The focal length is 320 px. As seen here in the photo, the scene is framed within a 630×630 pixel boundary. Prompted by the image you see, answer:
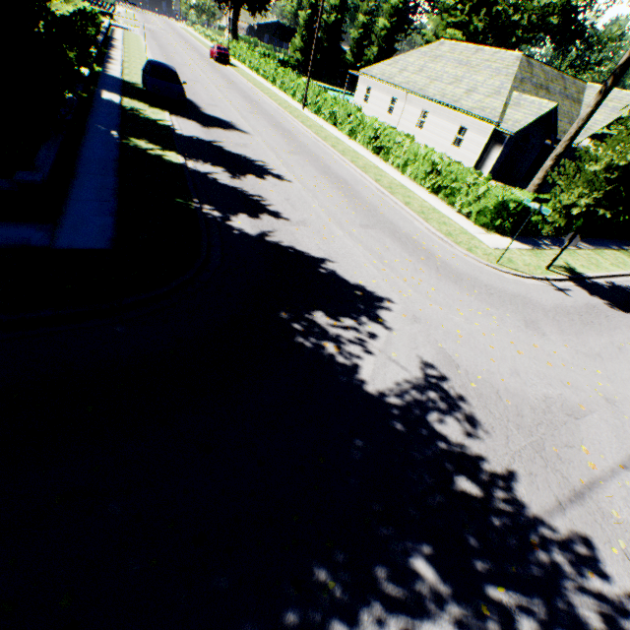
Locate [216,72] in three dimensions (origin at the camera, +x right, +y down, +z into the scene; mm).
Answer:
(-10217, -25059, 32531)

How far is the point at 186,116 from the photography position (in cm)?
1702

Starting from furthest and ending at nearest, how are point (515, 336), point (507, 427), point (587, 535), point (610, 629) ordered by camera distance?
point (515, 336) → point (507, 427) → point (587, 535) → point (610, 629)

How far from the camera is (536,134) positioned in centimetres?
2316

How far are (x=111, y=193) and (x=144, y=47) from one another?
3620 centimetres

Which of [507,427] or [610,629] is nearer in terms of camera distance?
[610,629]

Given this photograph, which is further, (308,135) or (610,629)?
(308,135)

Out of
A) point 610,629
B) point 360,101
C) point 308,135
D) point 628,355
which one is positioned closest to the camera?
point 610,629

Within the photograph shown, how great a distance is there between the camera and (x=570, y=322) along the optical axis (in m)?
9.71

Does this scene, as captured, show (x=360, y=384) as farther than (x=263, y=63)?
No

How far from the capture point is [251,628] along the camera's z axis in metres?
3.15

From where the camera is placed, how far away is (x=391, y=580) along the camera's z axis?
3721 millimetres

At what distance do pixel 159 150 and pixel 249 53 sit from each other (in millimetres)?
39800

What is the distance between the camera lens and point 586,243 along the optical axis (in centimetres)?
1669

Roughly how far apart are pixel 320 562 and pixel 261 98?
105 feet

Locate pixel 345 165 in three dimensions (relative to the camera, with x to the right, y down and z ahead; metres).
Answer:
(1.64, -8.16, 17.23)

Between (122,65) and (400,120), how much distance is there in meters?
23.6

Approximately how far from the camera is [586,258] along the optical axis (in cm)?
1473

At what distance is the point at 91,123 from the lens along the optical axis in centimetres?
1247

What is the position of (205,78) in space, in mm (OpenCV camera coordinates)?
(-9767, -21067, 28031)

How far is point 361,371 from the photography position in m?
6.10

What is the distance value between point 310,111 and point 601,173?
24.1 m

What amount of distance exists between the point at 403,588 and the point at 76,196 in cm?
1062
